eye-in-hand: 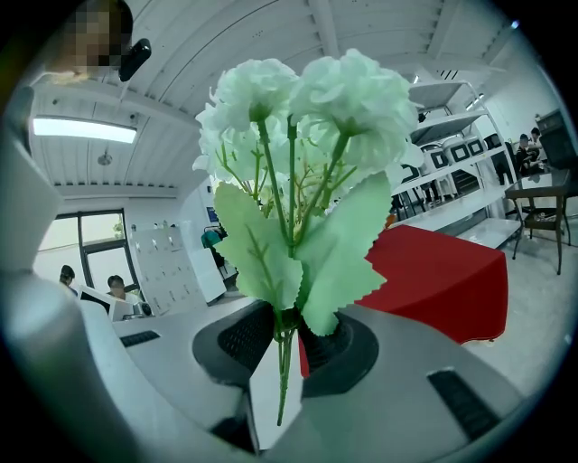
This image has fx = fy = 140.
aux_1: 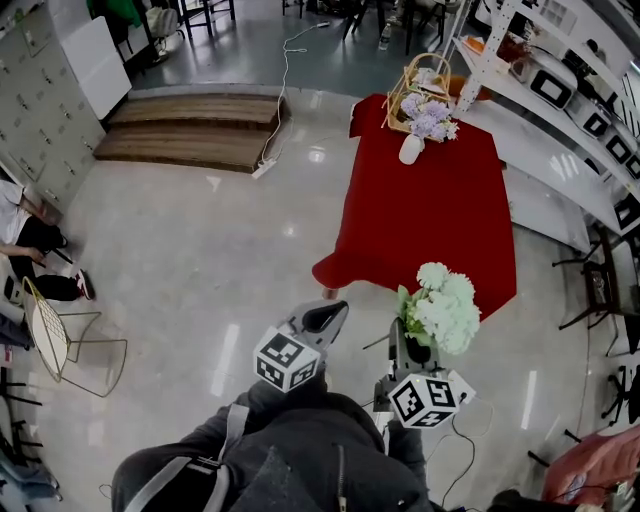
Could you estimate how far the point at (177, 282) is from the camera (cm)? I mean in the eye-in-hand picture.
Approximately 187 centimeters
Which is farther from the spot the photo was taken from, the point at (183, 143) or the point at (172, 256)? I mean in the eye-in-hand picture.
The point at (172, 256)
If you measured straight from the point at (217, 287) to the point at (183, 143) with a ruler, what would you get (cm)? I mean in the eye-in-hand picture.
Approximately 270 centimeters
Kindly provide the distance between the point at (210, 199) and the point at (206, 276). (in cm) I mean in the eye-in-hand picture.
Approximately 229 centimeters
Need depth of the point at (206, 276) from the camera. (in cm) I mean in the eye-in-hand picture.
Approximately 239 centimeters
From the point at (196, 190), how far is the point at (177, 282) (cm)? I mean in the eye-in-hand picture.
Approximately 247 centimeters
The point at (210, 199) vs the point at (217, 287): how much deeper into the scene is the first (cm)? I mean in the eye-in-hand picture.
Approximately 115 centimeters
